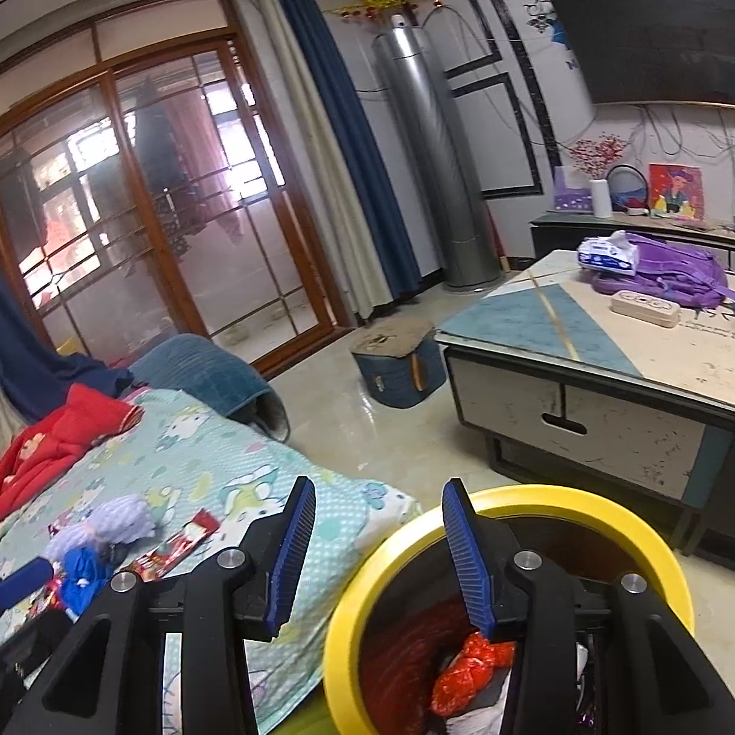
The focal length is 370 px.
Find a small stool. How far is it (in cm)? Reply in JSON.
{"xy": [400, 358], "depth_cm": 127.0}
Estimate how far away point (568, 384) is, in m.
0.61
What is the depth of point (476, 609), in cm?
7.2
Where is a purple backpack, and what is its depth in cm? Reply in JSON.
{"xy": [665, 279], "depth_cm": 63.8}
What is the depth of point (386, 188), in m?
1.91
